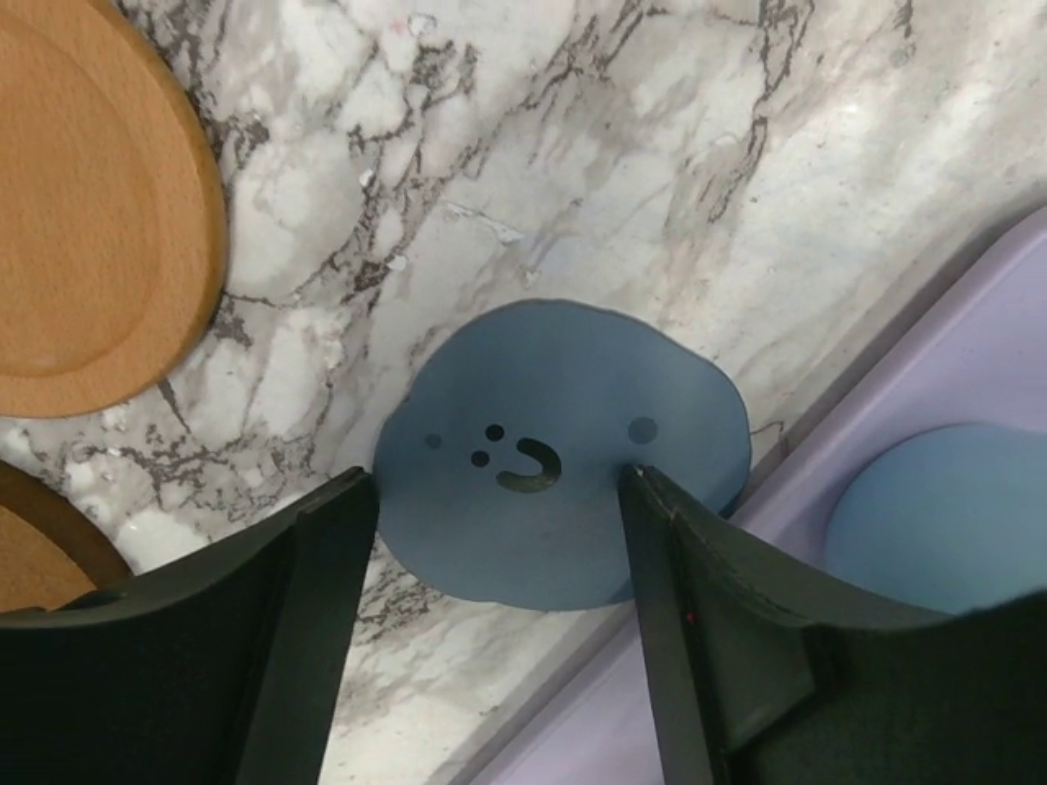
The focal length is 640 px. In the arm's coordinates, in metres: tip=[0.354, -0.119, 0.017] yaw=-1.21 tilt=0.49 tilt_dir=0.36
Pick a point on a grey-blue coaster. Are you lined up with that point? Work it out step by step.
Grey-blue coaster: at (566, 533)
Spot straight below the gripper: (498, 474)
Gap right in the image ≈ 0.017 m
Gap up in the image ≈ -0.018 m
Image right, in the arm's axes = (cos(yaw), sin(yaw)) = (cos(-1.21), sin(-1.21)) = (0.353, -0.936)
Image up, in the arm's axes = (-sin(yaw), cos(yaw)) = (0.936, 0.353)
Move = gap right × image right + gap up × image up = 0.017 × (0.353, -0.936) + (-0.018) × (0.936, 0.353) = (-0.011, -0.022) m
Target = tip + move = (0.354, -0.119) + (-0.011, -0.022) = (0.343, -0.141) m
Length of the move = √((-0.011)² + (-0.022)²) = 0.025 m
Lined up (within 0.02 m)? 0.025 ≥ 0.02, so no
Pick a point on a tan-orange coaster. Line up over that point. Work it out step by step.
Tan-orange coaster: at (80, 215)
Spot straight below the gripper: (498, 474)
Gap right in the image ≈ -0.078 m
Gap up in the image ≈ 0.060 m
Image right, in the arm's axes = (cos(yaw), sin(yaw)) = (cos(-1.21), sin(-1.21)) = (0.353, -0.936)
Image up, in the arm's axes = (-sin(yaw), cos(yaw)) = (0.936, 0.353)
Move = gap right × image right + gap up × image up = -0.078 × (0.353, -0.936) + 0.060 × (0.936, 0.353) = (0.029, 0.094) m
Target = tip + move = (0.354, -0.119) + (0.029, 0.094) = (0.383, -0.025) m
Length of the move = √(0.029² + 0.094²) = 0.098 m
Lined up before the move (within 0.02 m)? 0.098 ≥ 0.02, so no
